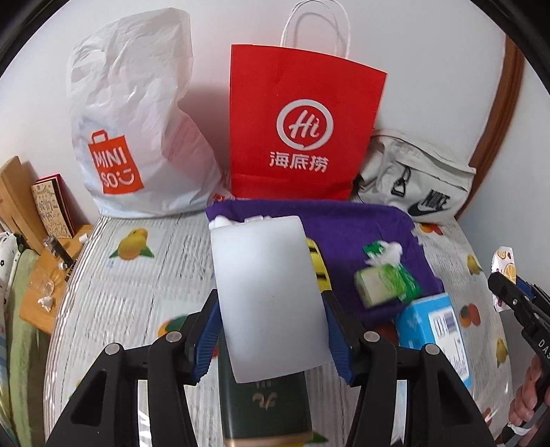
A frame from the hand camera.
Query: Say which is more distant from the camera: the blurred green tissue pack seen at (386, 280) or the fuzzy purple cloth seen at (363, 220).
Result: the fuzzy purple cloth
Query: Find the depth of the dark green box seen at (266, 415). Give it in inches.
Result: approx. 5.1in
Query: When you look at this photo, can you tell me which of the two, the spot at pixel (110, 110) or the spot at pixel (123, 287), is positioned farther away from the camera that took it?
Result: the spot at pixel (123, 287)
